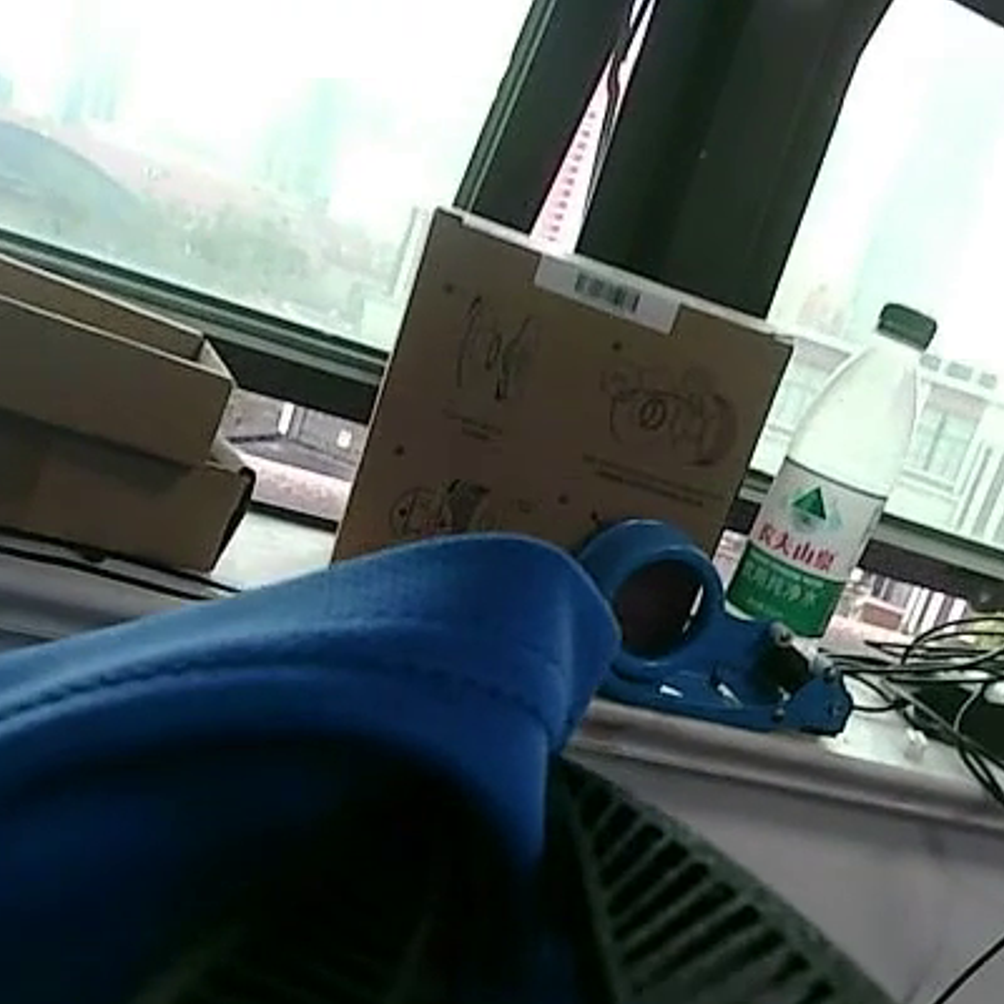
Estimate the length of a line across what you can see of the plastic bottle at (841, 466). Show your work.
Real span ~ 6.5 cm
Opposite edges: (792, 444), (890, 489)
Span in the image = sqrt((890 - 792)**2 + (489 - 444)**2) = 108 px
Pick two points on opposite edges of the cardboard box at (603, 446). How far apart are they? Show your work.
Real span ~ 19.7 cm
Opposite edges: (384, 380), (737, 487)
Span in the image = sqrt((737 - 384)**2 + (487 - 380)**2) = 369 px
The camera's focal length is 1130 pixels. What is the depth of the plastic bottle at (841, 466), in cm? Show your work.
Distance from the camera = focal length * real span / span in the image = 1130 * 6.5 / 108 = 68.0 cm
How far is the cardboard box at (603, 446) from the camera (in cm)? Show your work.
Distance from the camera = focal length * real span / span in the image = 1130 * 19.7 / 369 = 60.3 cm
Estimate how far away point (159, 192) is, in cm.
84.9
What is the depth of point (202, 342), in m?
0.60
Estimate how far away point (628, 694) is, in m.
0.57
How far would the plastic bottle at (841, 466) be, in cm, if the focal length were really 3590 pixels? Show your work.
Distance from the camera = focal length * real span / span in the image = 3590 * 6.5 / 108 = 216.1 cm
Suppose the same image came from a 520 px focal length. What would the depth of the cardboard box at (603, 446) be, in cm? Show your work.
Distance from the camera = focal length * real span / span in the image = 520 * 19.7 / 369 = 27.8 cm
